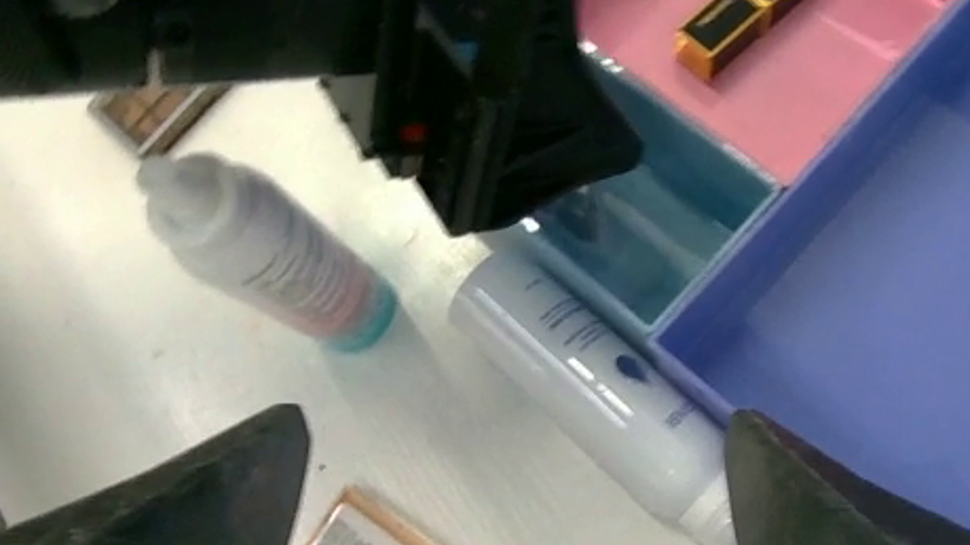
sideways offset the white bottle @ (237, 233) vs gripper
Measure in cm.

9.7 centimeters left

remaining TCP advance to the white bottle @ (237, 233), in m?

0.117 meters

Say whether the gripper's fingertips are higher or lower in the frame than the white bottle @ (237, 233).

lower

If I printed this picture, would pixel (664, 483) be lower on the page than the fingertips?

yes

